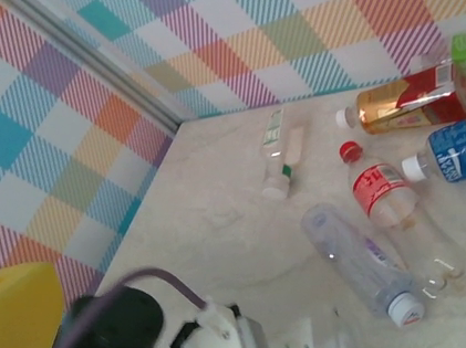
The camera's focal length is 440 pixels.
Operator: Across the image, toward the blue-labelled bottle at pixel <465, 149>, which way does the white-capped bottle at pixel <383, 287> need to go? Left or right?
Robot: right
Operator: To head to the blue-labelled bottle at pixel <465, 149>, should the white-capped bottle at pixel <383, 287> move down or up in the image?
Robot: up
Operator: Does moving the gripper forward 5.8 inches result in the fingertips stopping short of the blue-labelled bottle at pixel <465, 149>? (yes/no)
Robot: yes
